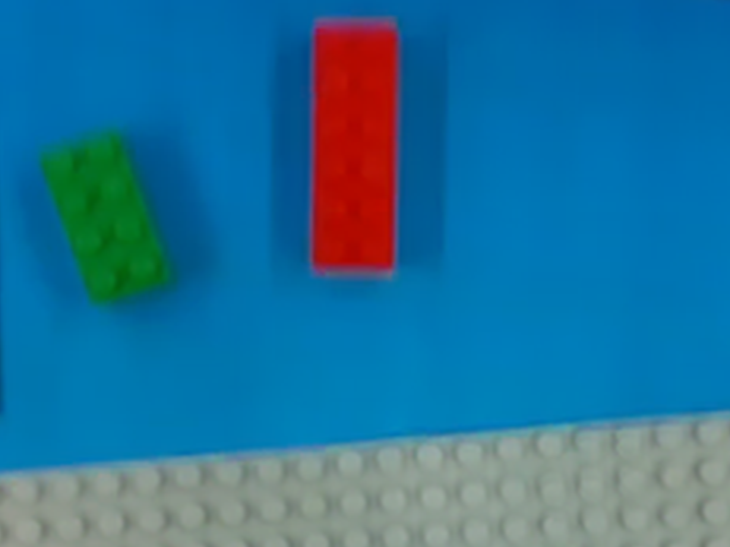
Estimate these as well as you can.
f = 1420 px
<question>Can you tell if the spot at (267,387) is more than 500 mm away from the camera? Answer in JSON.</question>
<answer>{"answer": false}</answer>
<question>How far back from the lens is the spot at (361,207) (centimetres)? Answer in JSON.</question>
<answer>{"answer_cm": 27.7}</answer>
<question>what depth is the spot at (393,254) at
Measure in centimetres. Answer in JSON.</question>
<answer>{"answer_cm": 27.9}</answer>
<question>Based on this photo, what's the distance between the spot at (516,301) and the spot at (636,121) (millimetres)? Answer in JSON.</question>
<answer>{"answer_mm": 43}</answer>
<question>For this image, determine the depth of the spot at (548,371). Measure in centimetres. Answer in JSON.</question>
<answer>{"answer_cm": 28.4}</answer>
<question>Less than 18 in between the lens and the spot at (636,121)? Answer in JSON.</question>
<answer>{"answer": true}</answer>
